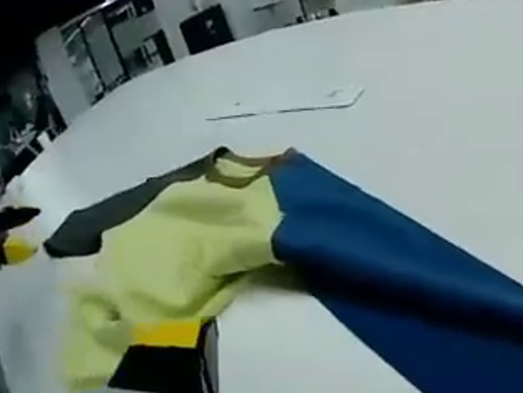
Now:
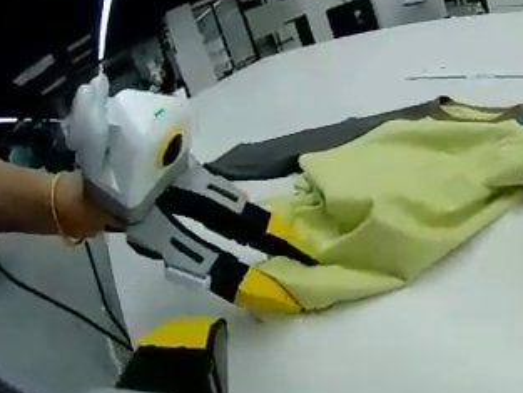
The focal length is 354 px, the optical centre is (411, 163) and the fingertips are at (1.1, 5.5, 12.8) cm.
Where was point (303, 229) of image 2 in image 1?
[85, 324]
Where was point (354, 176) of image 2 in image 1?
[116, 264]
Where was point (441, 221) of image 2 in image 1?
[179, 315]
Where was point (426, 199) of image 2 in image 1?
[160, 294]
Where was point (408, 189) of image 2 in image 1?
[149, 281]
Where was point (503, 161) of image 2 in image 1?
[222, 247]
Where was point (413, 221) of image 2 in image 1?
[154, 316]
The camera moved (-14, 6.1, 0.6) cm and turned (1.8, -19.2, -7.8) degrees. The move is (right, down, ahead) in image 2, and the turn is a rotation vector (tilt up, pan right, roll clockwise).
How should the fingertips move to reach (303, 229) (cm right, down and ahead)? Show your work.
In image 1: (85, 324)
Lens distortion: too large to triangulate
Depth by eye ~ 27.3 cm
Right of the camera ~ -8.7 cm
Down from the camera ~ 5.3 cm
Offset = (right, down, depth) - fingertips = (-8.7, 5.3, 27.3) - (1.1, 5.5, 12.8) = (-9.8, -0.2, 14.5) cm
If I closed now, would that point be between the fingertips? no
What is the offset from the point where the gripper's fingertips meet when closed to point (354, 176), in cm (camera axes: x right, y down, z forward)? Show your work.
In image 1: (116, 264)
Lens distortion: too large to triangulate
Depth by eye ~ 29.3 cm
Right of the camera = (x - centre x) * depth / focal length = (354 - 411) * 29.3 / 354 = -4.7 cm
Down from the camera = (y - centre y) * depth / focal length = (176 - 163) * 29.3 / 354 = 1.1 cm
Offset = (right, down, depth) - fingertips = (-4.7, 1.1, 29.3) - (1.1, 5.5, 12.8) = (-5.8, -4.4, 16.5) cm
If I closed now, would that point be between the fingertips? no
